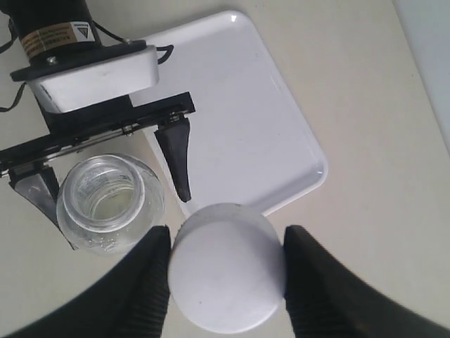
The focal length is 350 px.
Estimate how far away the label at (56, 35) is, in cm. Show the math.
Actual size: about 1.3 cm
Opposite edges: (53, 24), (59, 46)
Size in the image = sqrt((59 - 53)^2 + (46 - 24)^2) = 23 px
Depth = focal length * actual size / size in the image = 350 * 1.3 / 23 = 19.8 cm
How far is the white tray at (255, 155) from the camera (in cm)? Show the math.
Actual size: about 26.2 cm
Opposite edges: (180, 26), (267, 213)
Size in the image = sqrt((267 - 180)^2 + (213 - 26)^2) = 206 px
Depth = focal length * actual size / size in the image = 350 * 26.2 / 206 = 44.5 cm
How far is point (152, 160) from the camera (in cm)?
40.8
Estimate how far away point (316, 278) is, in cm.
8.4
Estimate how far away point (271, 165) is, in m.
0.438
